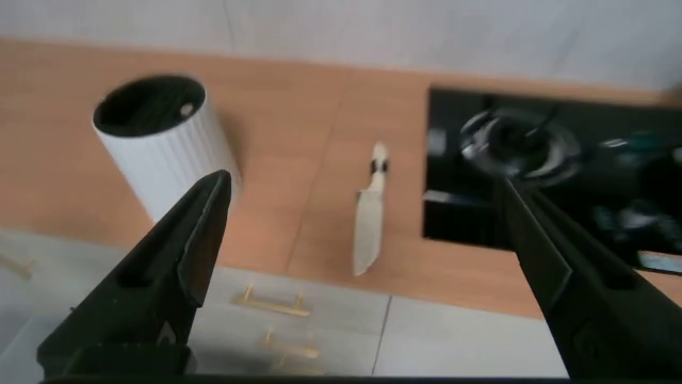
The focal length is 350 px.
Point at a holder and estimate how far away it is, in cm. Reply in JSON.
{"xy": [168, 139], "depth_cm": 40.1}
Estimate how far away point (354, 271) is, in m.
0.483
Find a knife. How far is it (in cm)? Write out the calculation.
Location: (369, 211)
Edges: (356, 208), (382, 210)
Apparent size = sqrt((382 - 356)^2 + (210 - 208)^2) = 26 px
Physical size ≈ 4.1 cm
Distance from the camera = focal length * physical size / apparent size = 350 * 4.1 / 26 = 55.2 cm
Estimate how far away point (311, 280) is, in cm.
48.1
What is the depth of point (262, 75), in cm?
81.0
